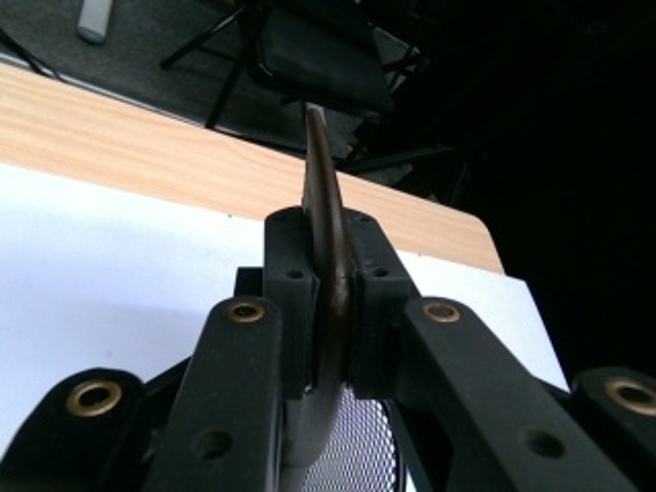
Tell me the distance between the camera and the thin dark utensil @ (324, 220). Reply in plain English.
Estimated at 9.4 cm.
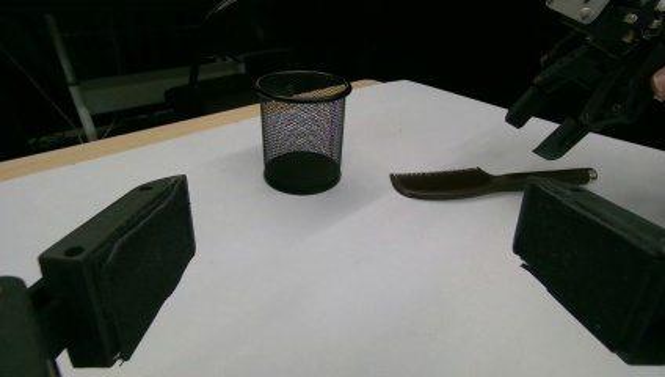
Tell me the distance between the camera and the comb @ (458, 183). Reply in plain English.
Estimated at 35.9 cm.
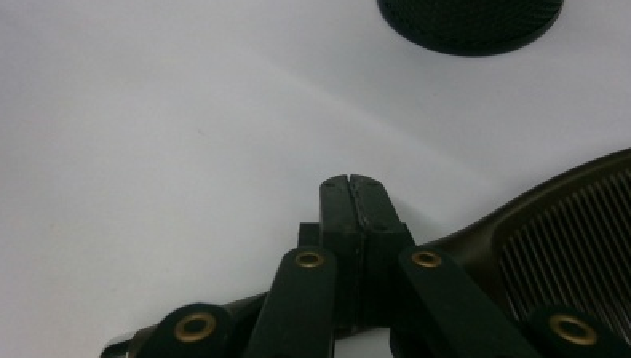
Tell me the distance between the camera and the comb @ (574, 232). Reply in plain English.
Estimated at 8.4 cm.
